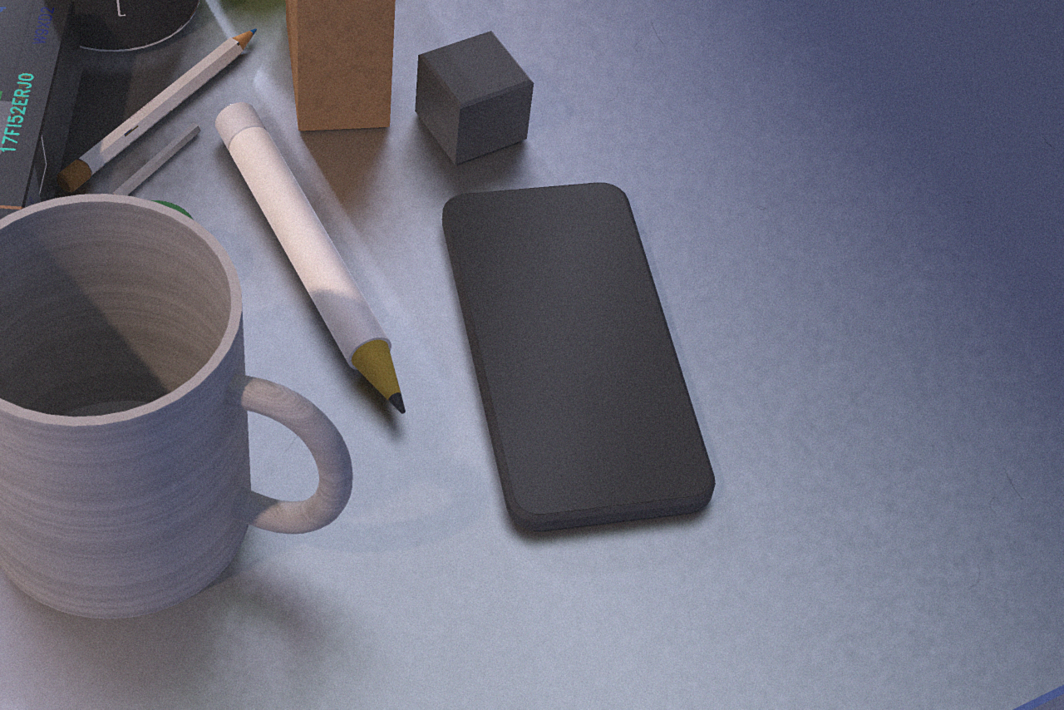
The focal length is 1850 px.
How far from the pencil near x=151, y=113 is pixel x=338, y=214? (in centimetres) 8.2 cm
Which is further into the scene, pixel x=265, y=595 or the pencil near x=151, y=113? The pencil near x=151, y=113
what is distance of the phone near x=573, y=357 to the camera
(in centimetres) 63.5 cm
